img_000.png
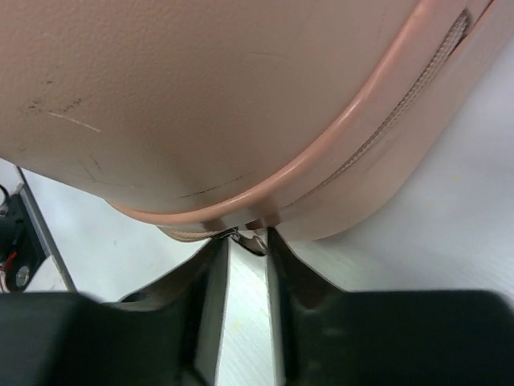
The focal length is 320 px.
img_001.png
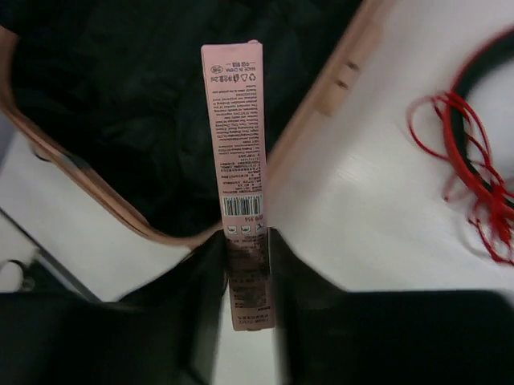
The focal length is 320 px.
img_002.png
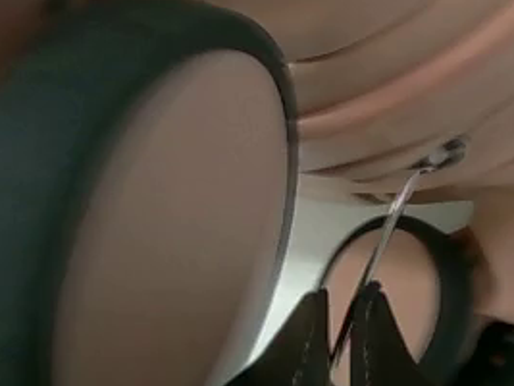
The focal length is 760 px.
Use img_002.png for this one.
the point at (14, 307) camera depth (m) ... 0.080
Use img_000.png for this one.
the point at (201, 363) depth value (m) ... 0.086
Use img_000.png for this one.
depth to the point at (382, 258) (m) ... 0.198
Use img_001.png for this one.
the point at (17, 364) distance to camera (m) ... 0.029
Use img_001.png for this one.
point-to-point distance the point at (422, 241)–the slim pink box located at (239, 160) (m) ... 0.252
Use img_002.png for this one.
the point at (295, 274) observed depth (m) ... 0.294
